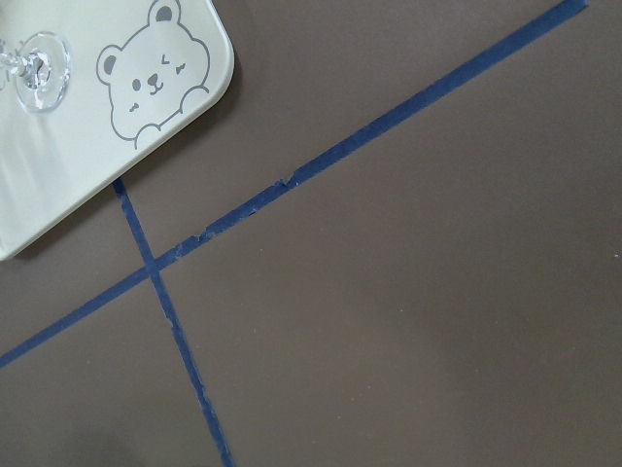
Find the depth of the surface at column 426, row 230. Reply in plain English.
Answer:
From the viewpoint of this photo, the surface at column 426, row 230 is 264 mm away.
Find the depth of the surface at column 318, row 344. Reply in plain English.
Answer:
From the viewpoint of this photo, the surface at column 318, row 344 is 292 mm away.
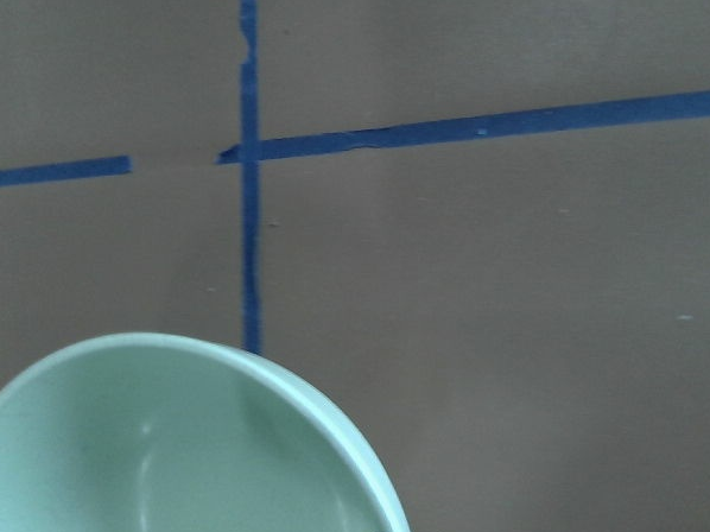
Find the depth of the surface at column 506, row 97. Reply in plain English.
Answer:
From the viewpoint of this photo, the surface at column 506, row 97 is 235 mm away.
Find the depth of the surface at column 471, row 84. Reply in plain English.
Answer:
From the viewpoint of this photo, the surface at column 471, row 84 is 240 mm away.
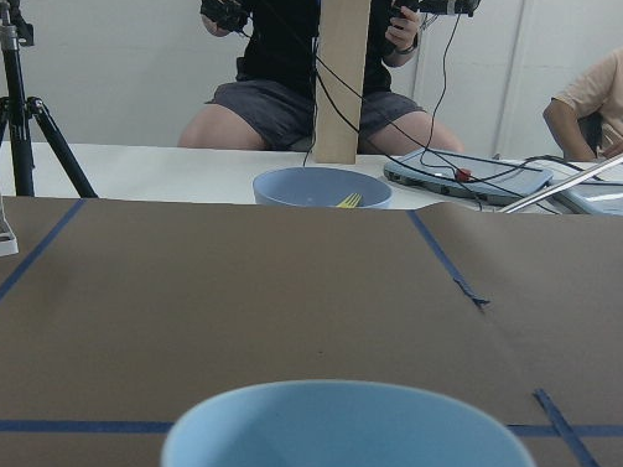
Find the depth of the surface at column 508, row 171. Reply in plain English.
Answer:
From the viewpoint of this photo, the surface at column 508, row 171 is 1205 mm away.
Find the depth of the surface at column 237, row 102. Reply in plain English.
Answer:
From the viewpoint of this photo, the surface at column 237, row 102 is 1485 mm away.
